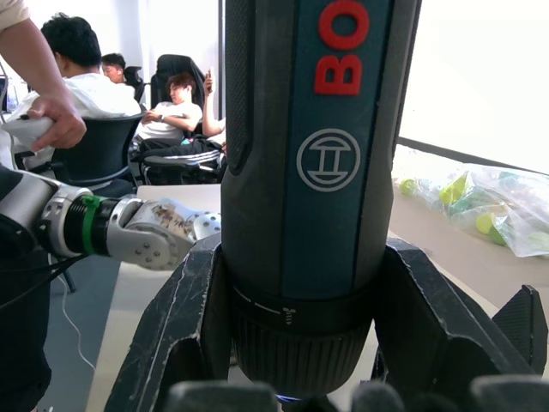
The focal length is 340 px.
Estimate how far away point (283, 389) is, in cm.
8.4
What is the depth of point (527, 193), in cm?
55.6
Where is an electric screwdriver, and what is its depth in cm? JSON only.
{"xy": [317, 69], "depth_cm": 5.6}
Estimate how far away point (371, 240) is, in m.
0.069
